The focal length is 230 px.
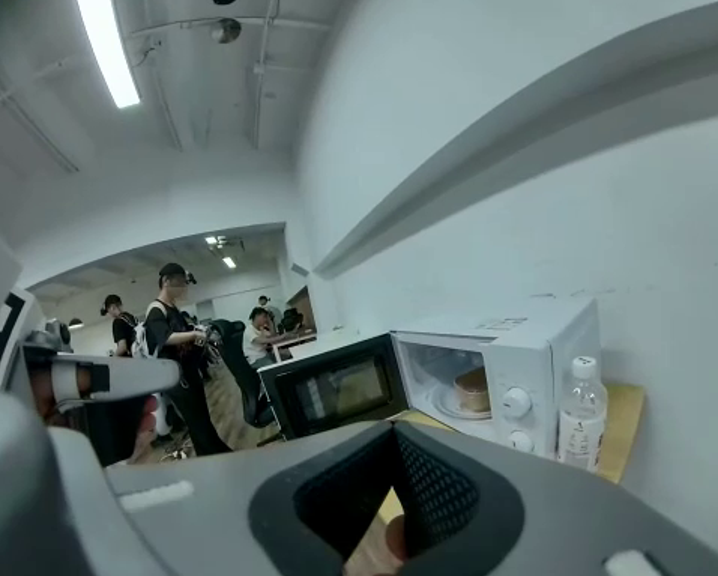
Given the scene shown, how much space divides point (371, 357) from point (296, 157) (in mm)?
2856

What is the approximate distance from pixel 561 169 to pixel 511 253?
0.940 feet

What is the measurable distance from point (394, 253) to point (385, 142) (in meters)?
0.58

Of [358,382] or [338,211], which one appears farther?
[338,211]

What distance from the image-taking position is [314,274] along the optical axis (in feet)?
9.19

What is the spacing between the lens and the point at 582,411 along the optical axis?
169 mm

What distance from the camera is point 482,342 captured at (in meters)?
0.32

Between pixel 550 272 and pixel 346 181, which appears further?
pixel 346 181

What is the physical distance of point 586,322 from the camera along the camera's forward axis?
0.873 ft

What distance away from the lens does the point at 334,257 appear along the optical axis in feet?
7.18

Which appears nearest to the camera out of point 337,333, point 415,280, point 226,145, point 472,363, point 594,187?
point 594,187

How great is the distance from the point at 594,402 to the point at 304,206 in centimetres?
284.9

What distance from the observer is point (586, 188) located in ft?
1.21

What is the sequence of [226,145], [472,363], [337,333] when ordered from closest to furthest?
[472,363]
[337,333]
[226,145]

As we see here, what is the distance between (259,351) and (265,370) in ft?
10.45

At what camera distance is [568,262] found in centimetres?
44.7

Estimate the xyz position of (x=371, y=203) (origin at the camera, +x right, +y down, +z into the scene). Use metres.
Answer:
(0.056, -0.418, 1.106)

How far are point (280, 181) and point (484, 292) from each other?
9.741 ft

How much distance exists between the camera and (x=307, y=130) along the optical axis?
2.05 m

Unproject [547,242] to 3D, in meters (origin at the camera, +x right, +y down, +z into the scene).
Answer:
(0.511, -0.140, 0.496)

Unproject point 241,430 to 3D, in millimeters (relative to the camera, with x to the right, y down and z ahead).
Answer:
(-1357, 1517, 2126)

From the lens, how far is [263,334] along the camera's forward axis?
11.512 feet

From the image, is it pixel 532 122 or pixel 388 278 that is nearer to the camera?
pixel 532 122
